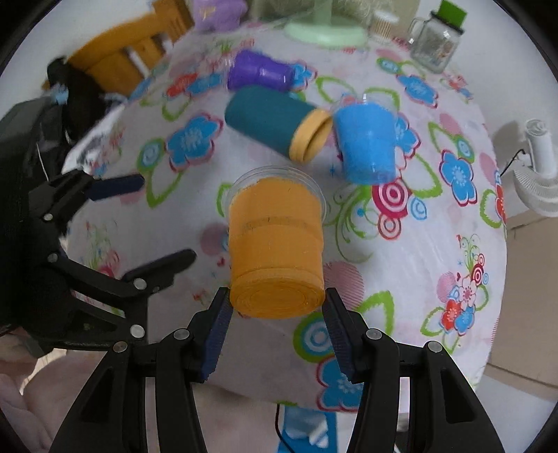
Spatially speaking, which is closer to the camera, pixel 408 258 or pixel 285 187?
pixel 285 187

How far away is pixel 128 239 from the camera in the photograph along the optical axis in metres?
0.234

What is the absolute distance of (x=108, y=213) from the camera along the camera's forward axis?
9.63 inches

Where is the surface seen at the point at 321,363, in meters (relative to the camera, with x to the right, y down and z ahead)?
(0.045, 0.130, 0.192)

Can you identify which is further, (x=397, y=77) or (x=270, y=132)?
(x=397, y=77)

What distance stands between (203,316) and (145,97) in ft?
1.383

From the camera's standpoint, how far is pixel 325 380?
7.41 inches

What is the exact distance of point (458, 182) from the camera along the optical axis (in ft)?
0.691

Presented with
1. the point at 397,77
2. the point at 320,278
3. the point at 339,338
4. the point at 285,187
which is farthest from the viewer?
the point at 397,77

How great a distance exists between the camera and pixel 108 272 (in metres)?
0.229

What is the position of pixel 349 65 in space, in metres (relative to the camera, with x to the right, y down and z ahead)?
(0.121, -0.290, 0.257)

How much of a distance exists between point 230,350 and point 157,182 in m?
0.225

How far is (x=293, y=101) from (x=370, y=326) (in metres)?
0.243

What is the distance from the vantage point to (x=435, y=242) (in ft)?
0.663

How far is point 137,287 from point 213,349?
0.057m

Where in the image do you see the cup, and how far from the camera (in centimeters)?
(275, 244), 11.0 centimeters

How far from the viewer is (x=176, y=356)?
0.063 meters

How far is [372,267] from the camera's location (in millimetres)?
205
